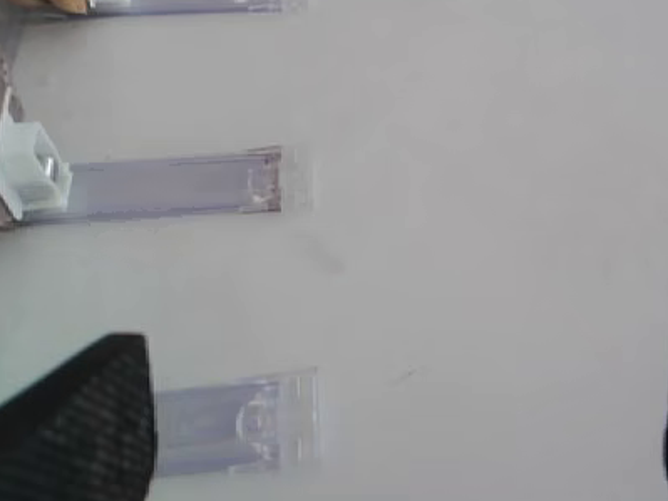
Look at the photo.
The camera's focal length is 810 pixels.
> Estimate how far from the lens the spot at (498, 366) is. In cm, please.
Close to 34.5cm.
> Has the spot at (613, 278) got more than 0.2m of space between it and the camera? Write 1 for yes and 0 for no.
1
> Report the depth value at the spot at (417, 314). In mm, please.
Looks like 362mm.
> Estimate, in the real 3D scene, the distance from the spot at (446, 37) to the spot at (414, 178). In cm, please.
That's roughly 10.7cm.
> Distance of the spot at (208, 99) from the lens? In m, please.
0.445m.
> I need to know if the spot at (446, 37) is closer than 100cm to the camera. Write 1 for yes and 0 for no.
1
